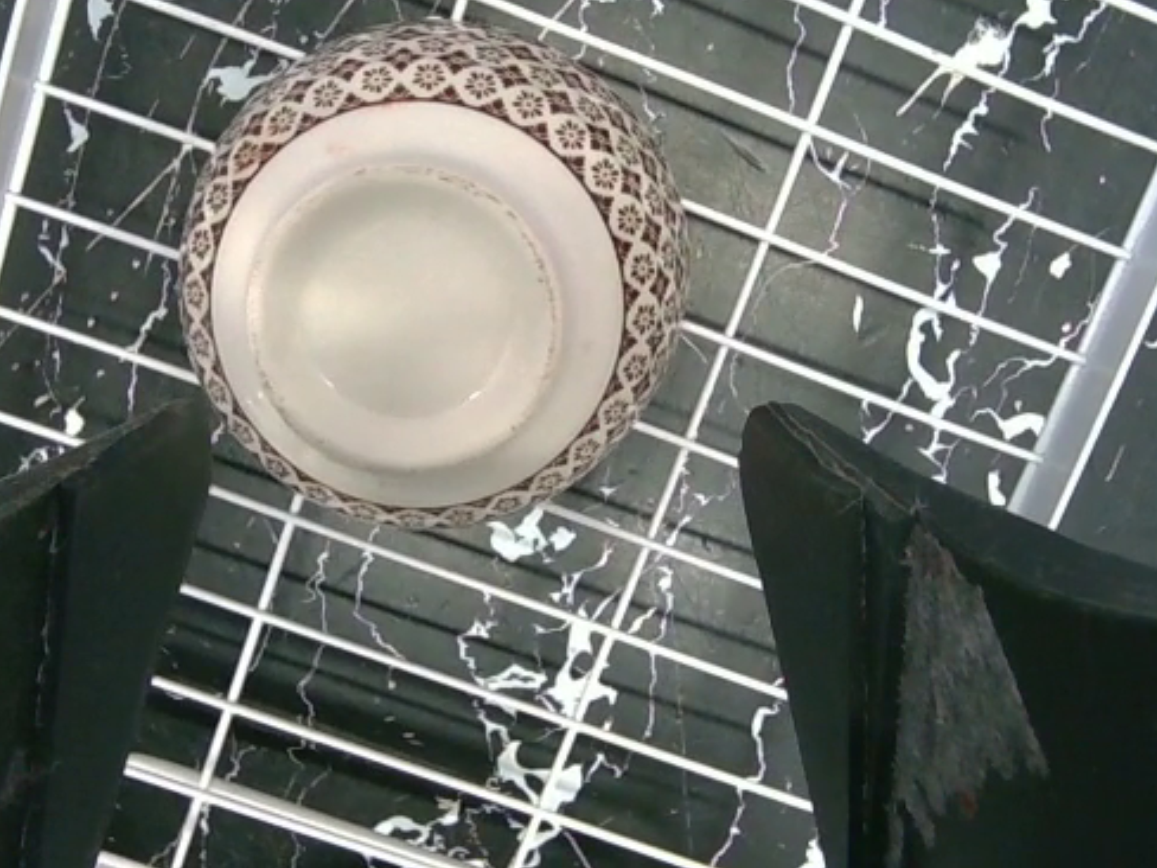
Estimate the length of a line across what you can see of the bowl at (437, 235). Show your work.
True size ≈ 10.0 cm
Edge pixels: (433, 20), (433, 525)
Size in pixels = 525 − 20 = 505 px
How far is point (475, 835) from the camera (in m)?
0.29
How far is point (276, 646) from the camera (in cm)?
28.1
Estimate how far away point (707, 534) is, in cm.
27.7
